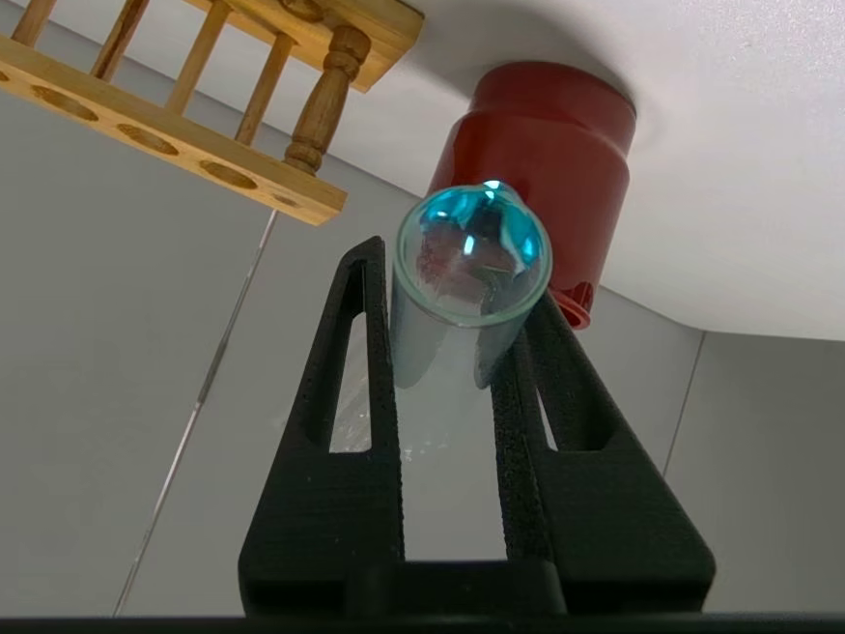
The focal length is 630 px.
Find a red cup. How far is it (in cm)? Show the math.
Location: (541, 134)
Endpoints: (439, 160), (619, 210)
Apparent size = √((619 - 439)² + (210 - 160)²) = 187 px
True size ≈ 7.4 cm
Depth = focal length · true size / apparent size = 630 · 7.4 / 187 = 24.9 cm
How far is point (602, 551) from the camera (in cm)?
6.9
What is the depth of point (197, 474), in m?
0.42
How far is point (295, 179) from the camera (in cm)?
22.2
